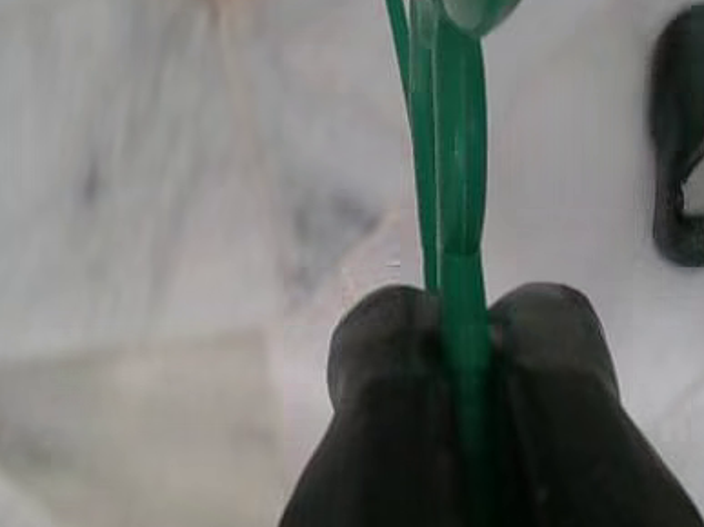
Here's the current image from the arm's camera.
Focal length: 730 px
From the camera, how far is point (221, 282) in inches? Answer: 24.9 inches
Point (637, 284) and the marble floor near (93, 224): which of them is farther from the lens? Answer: the marble floor near (93, 224)
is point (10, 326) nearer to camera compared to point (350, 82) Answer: no
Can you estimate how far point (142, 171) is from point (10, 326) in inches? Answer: 8.1 inches
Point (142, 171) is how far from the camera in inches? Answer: 24.9 inches
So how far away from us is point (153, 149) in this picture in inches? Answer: 24.6 inches
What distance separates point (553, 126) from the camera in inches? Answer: 21.9 inches
